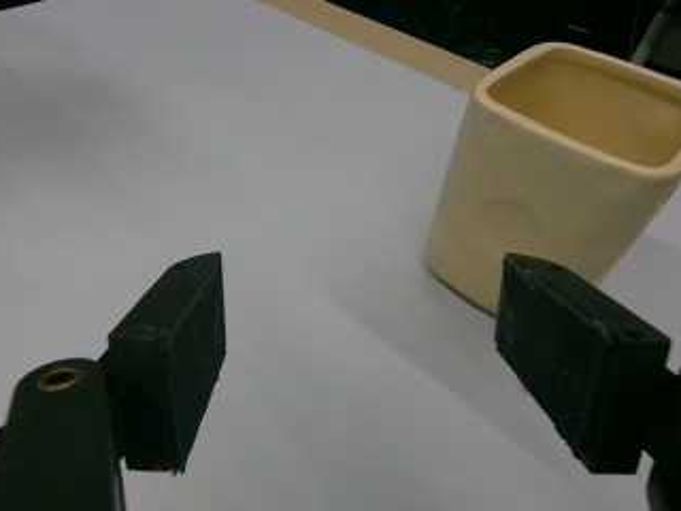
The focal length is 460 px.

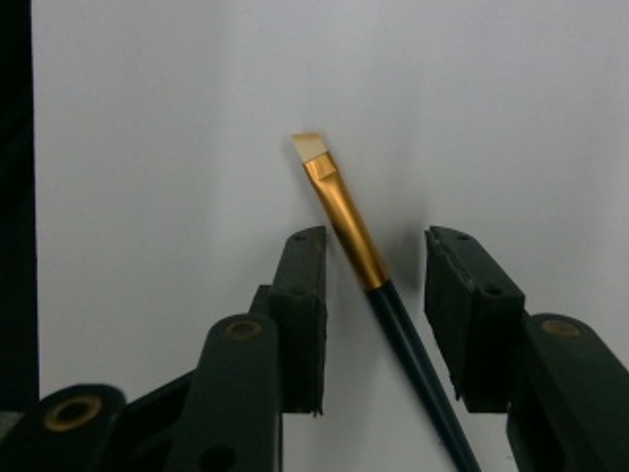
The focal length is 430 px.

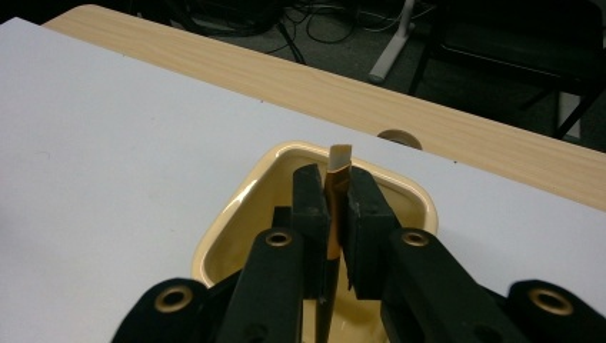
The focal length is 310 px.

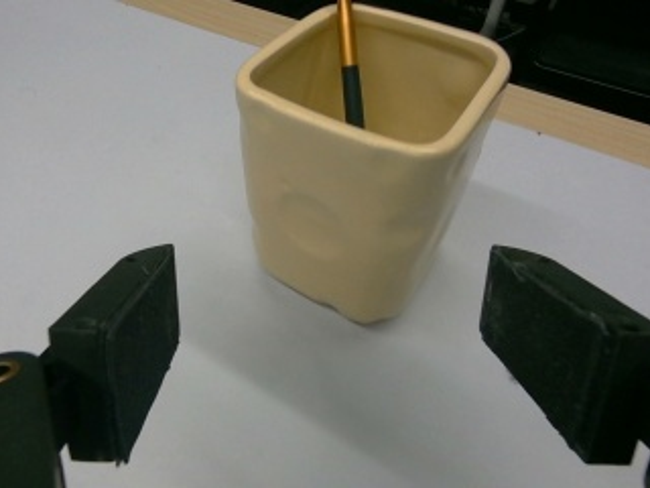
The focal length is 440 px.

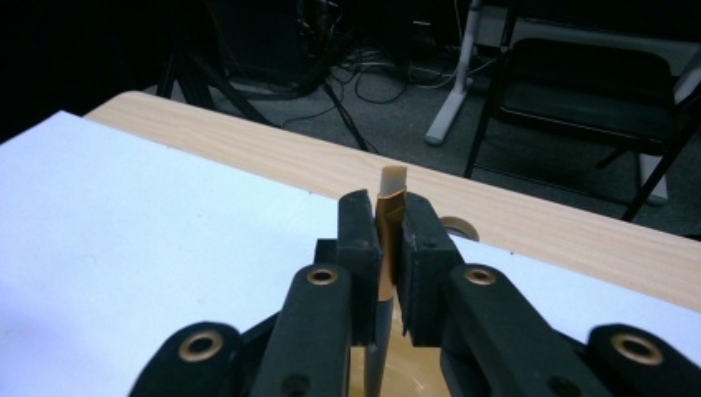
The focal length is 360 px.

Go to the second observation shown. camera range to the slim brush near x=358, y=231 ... 11 centimetres
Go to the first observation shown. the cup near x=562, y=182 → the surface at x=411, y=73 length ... 29 centimetres
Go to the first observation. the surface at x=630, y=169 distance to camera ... 16 centimetres
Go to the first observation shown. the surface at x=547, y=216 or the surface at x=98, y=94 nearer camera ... the surface at x=547, y=216
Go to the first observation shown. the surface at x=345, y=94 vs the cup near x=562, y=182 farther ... the surface at x=345, y=94
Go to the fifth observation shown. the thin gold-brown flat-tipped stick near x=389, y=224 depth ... 9 centimetres
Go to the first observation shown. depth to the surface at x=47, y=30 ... 43 centimetres
